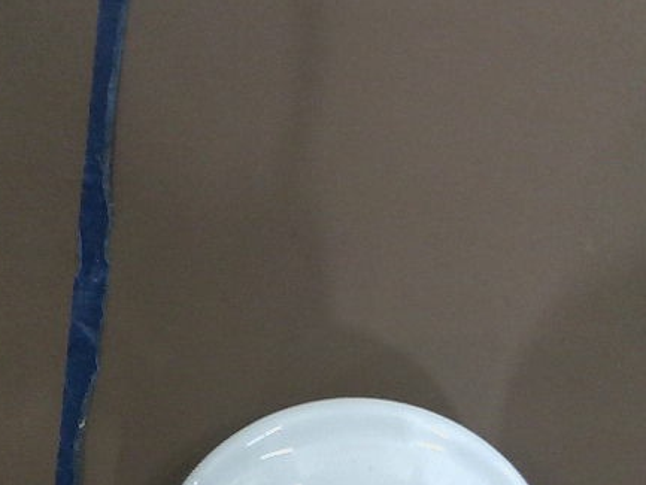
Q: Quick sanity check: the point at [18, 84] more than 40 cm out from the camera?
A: No
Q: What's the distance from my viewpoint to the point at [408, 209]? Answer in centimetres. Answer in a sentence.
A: The point at [408, 209] lies at roughly 19.8 cm from the camera.
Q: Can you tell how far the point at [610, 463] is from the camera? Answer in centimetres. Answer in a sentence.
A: The point at [610, 463] sits 20.3 cm from the camera.
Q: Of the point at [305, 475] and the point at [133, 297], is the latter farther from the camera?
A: Yes
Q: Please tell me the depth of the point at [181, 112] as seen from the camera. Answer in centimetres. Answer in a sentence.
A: The camera sees the point at [181, 112] at a depth of 19.6 cm.
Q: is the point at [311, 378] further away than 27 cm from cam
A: No
